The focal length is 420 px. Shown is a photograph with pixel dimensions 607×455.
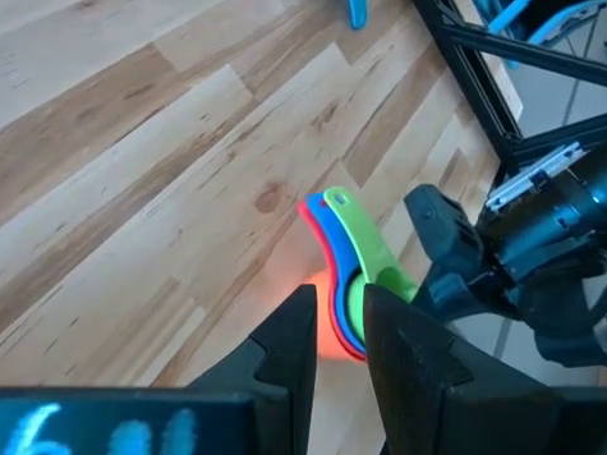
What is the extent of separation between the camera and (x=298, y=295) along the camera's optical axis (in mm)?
95

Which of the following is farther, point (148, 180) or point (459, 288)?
point (148, 180)

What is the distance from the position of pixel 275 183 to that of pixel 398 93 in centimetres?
24.2

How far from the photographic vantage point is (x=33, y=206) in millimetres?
251

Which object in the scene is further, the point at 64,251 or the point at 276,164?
the point at 276,164

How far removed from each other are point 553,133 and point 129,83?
23.29 inches

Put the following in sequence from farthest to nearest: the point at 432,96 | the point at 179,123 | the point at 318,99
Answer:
the point at 432,96 > the point at 318,99 > the point at 179,123

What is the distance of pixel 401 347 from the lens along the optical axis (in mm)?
75

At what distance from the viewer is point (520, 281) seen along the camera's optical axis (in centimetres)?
26.2

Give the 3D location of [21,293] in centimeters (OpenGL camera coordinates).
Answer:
(-16.4, -3.8, -23.9)

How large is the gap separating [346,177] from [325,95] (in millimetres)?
88

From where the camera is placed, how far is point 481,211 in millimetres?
600

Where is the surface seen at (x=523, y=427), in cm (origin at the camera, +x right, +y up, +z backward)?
(2.3, -2.1, -4.2)

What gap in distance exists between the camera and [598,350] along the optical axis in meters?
0.227

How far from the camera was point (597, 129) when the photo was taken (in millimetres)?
568

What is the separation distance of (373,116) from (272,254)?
222 millimetres

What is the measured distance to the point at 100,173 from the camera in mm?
278

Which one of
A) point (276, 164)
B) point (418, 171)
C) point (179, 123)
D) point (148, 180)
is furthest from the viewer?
point (418, 171)

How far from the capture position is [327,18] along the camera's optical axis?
45.7cm

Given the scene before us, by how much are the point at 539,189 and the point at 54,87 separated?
0.325 m

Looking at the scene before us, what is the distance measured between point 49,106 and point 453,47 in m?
0.537

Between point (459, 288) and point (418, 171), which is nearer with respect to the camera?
point (459, 288)

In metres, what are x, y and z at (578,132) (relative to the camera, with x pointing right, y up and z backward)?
(0.395, 0.137, -0.588)
